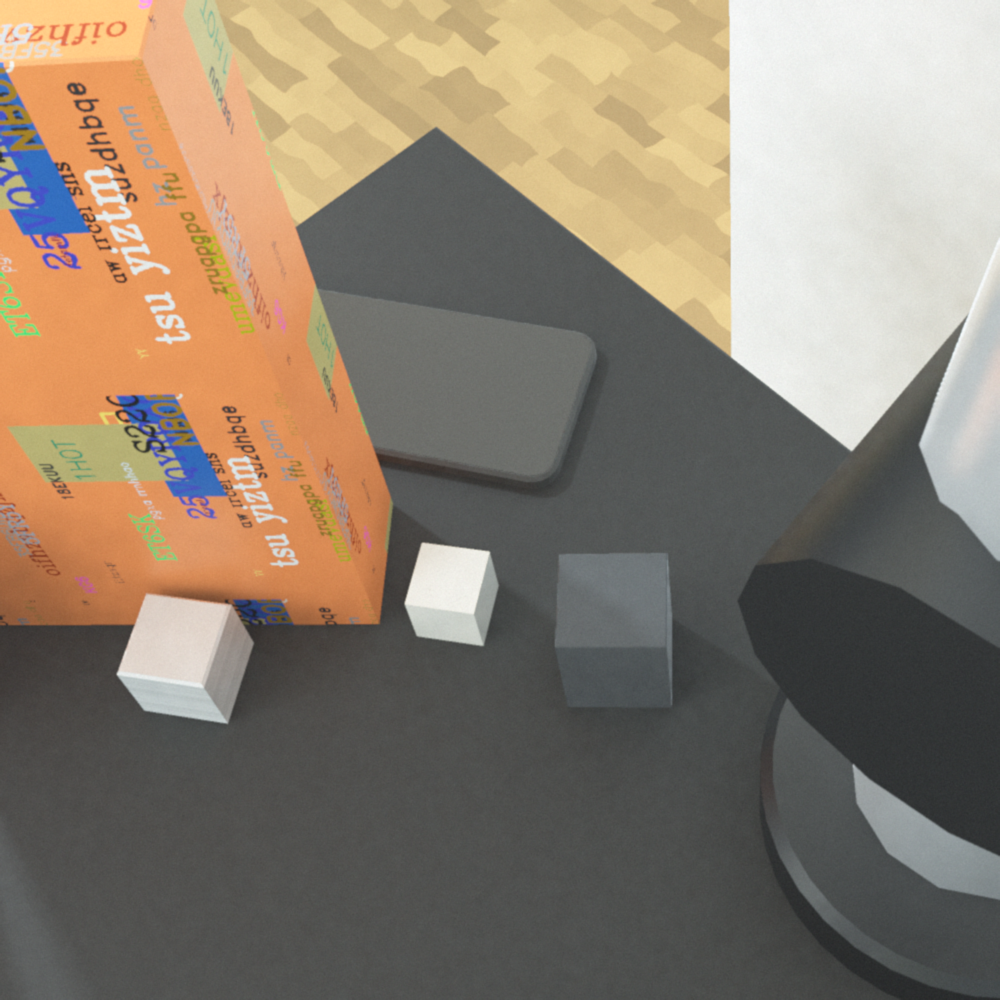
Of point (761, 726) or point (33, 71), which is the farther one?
point (761, 726)

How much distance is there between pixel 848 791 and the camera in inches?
20.20

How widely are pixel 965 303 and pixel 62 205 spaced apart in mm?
584

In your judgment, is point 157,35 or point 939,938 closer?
point 157,35

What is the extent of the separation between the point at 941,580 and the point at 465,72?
1.76 meters

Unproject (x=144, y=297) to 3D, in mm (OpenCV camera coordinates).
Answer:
(-99, -56, 441)

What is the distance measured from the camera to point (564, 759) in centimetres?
56.9

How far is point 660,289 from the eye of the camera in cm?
177.1

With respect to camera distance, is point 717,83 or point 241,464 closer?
point 241,464

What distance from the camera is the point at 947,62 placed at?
751 mm

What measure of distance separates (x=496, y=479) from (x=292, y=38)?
61.96 inches

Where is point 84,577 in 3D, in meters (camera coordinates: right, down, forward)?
(-0.154, 0.029, 0.588)

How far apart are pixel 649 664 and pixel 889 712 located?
0.561 ft

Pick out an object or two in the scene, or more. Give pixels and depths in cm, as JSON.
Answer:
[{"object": "block", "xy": [614, 630], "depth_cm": 53.7}, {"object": "phone", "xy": [462, 387], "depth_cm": 65.0}]

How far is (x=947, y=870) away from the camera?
47.9 cm

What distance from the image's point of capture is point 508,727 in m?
0.58

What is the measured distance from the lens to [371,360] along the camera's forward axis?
0.66 m

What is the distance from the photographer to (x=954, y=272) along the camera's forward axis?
2.800ft
